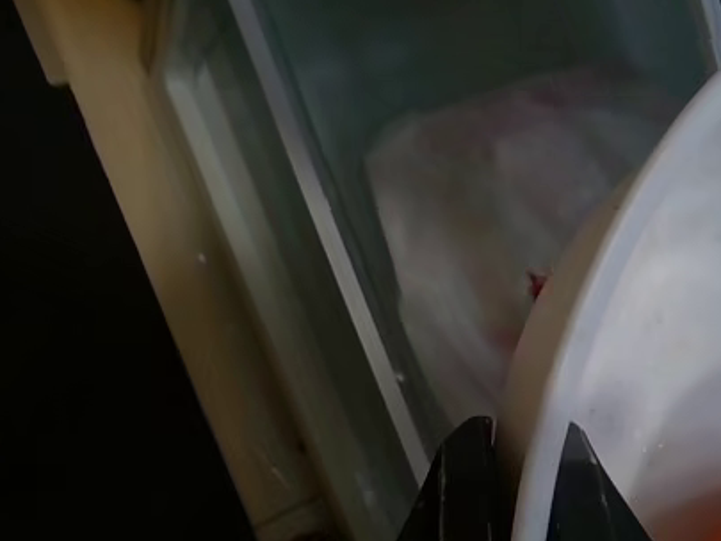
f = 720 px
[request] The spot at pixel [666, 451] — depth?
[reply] 0.128 meters
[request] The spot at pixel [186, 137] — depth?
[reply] 0.555 meters
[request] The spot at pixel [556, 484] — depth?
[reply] 0.077 meters
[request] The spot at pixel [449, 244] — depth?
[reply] 0.355 meters
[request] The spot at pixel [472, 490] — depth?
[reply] 0.079 meters
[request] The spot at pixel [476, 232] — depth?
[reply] 0.342 meters
